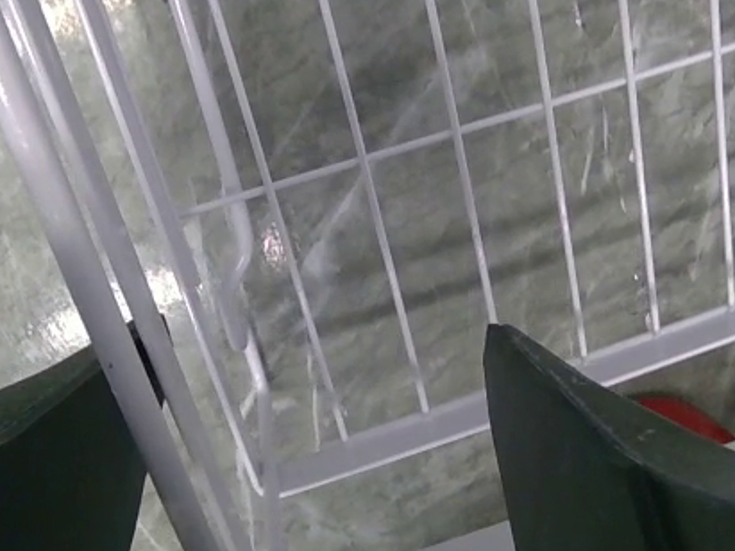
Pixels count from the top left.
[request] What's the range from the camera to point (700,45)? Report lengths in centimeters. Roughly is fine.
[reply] 24
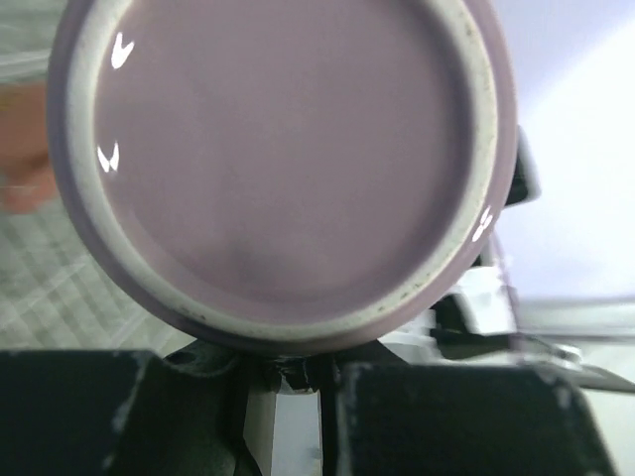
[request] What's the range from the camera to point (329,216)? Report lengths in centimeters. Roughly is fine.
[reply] 8
